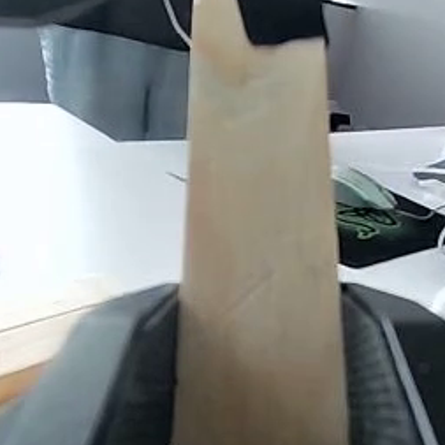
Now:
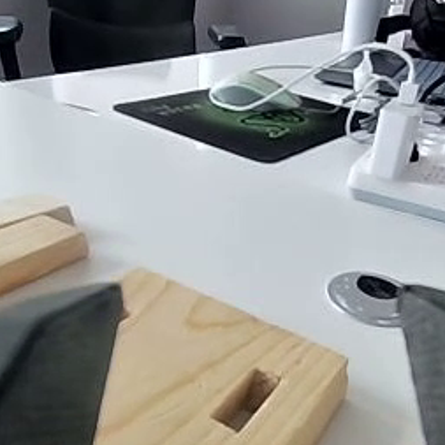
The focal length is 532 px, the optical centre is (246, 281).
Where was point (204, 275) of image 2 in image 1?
hidden
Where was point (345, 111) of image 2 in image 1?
[440, 219]
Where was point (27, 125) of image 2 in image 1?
[130, 192]
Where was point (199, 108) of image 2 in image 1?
hidden
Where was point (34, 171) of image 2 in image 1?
[127, 244]
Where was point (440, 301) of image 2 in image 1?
on the gripper
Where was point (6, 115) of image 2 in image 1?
[114, 178]
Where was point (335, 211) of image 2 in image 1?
hidden
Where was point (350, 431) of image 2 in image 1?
out of view
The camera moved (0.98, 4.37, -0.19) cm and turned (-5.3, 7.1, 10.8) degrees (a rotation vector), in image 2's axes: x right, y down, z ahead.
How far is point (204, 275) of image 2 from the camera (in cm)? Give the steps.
Same point in image 1: hidden, so can't triangulate
Estimated depth ≈ 34.2 cm
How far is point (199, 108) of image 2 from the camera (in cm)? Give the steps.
Same point in image 1: hidden, so can't triangulate
Estimated depth ≈ 68.9 cm
